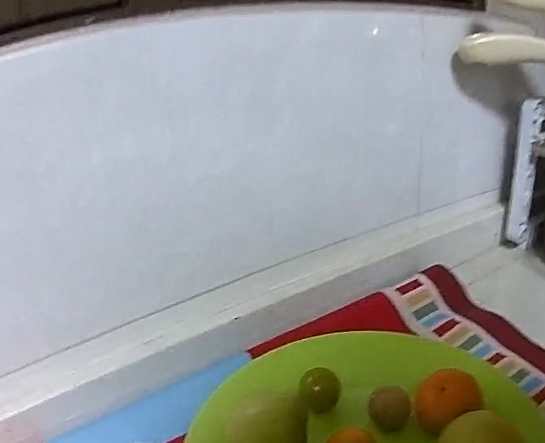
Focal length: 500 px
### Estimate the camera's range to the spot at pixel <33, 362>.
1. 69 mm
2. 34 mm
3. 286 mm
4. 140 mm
3

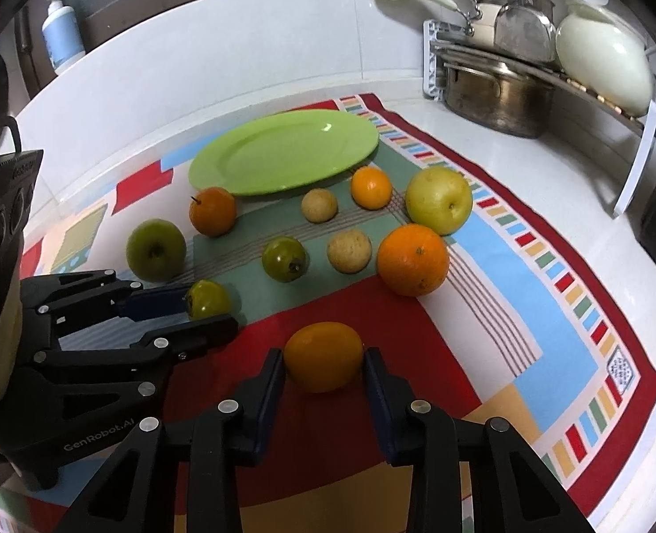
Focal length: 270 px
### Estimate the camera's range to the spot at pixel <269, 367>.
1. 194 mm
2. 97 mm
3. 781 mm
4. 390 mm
2

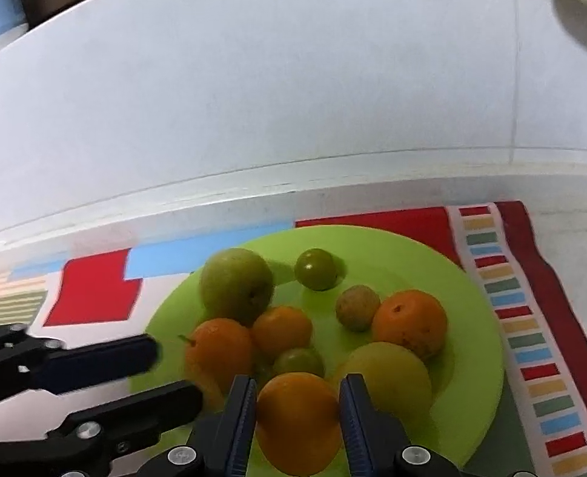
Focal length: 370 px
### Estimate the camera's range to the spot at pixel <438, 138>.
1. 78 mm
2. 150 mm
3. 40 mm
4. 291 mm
4

